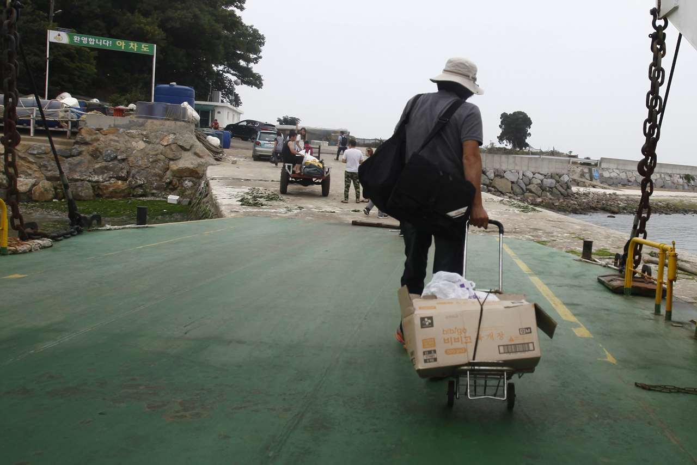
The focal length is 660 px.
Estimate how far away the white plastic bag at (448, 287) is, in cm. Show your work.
Edges: (424, 287), (475, 292)
Physical size ≈ 27.9 cm
Size in the image = √((475 − 424)² + (292 − 287)²) = 51 px
Distance from the camera = focal length × physical size ÷ size in the image = 660 × 27.9 ÷ 51 = 361.1 cm
